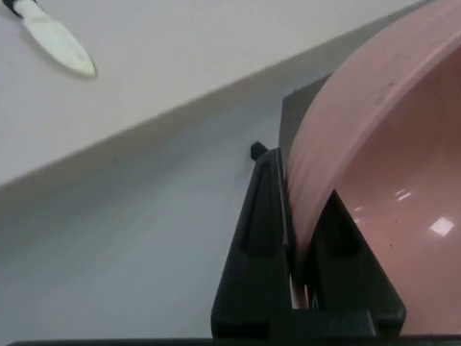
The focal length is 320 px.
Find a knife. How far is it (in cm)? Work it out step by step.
Pixel: (55, 38)
Edges: (41, 46), (62, 25)
Apparent span = √((62 - 41)² + (46 - 25)²) = 30 px
Real span ≈ 2.6 cm
Depth = focal length · real span / apparent span = 320 · 2.6 / 30 = 27.7 cm
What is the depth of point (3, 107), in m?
0.204
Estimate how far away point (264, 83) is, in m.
0.278
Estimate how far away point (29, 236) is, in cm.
21.6
